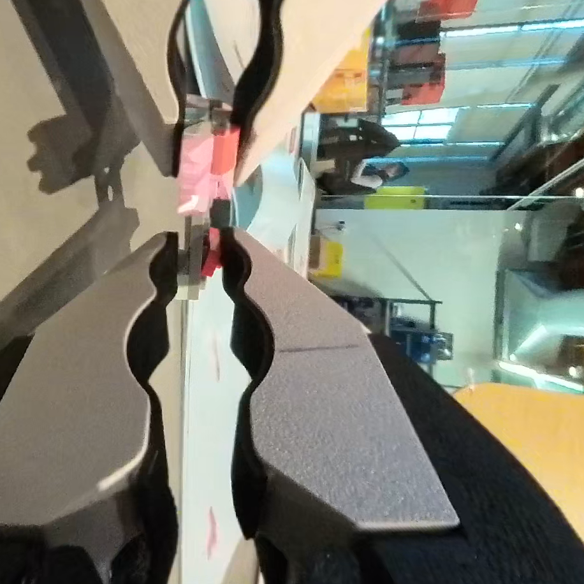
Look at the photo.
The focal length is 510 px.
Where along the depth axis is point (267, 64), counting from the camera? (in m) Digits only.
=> 0.106
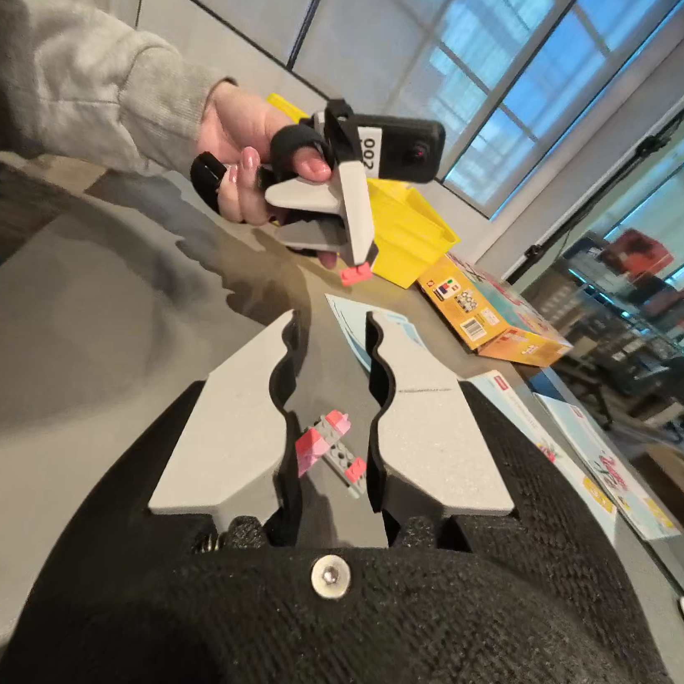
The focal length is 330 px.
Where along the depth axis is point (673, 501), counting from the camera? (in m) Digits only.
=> 2.217
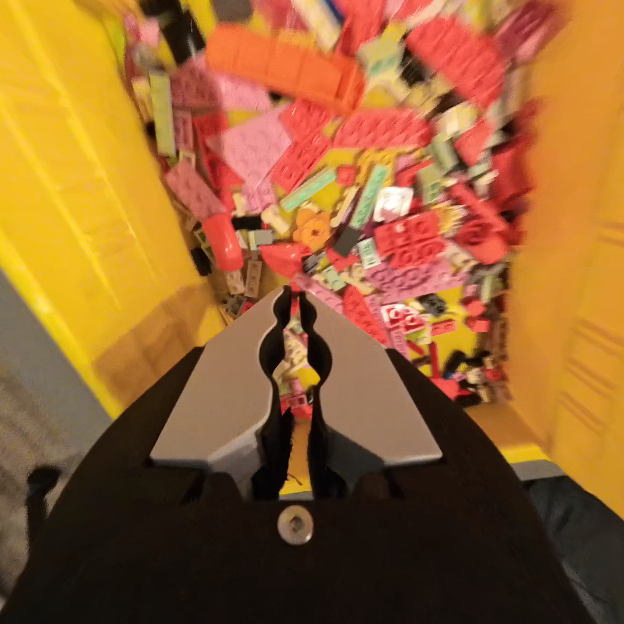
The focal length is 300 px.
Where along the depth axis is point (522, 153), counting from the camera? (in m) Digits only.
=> 0.152
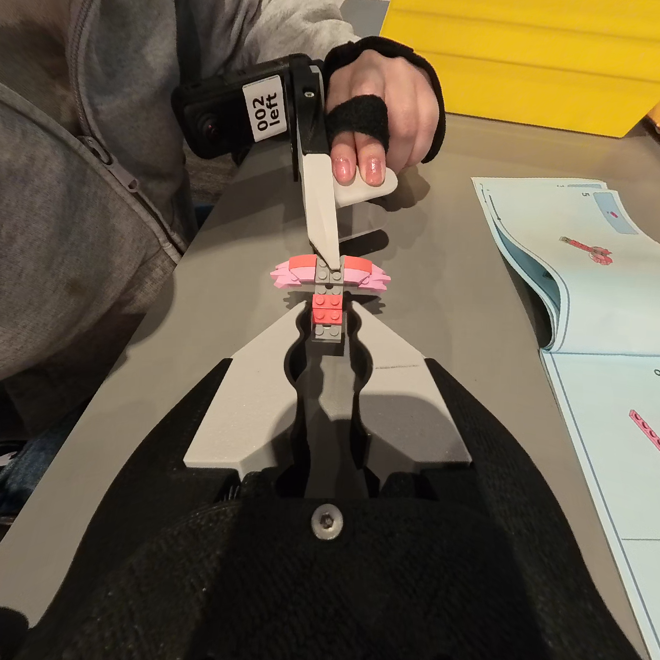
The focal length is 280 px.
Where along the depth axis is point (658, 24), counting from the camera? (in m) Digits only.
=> 0.228
